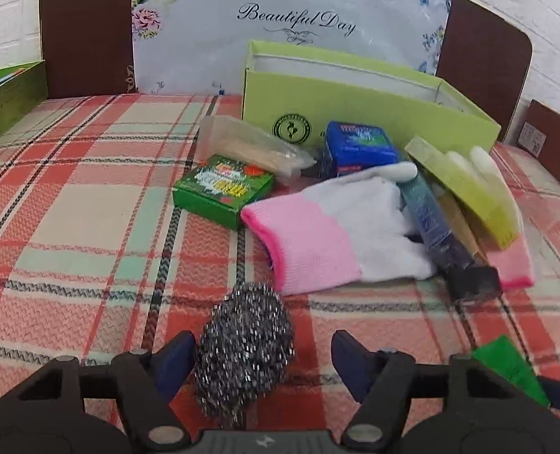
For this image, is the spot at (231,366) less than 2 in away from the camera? nope
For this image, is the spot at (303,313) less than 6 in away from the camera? nope
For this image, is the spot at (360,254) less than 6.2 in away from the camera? nope
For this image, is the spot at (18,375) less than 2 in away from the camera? nope
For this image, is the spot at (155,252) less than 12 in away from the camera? yep
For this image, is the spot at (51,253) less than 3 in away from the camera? nope
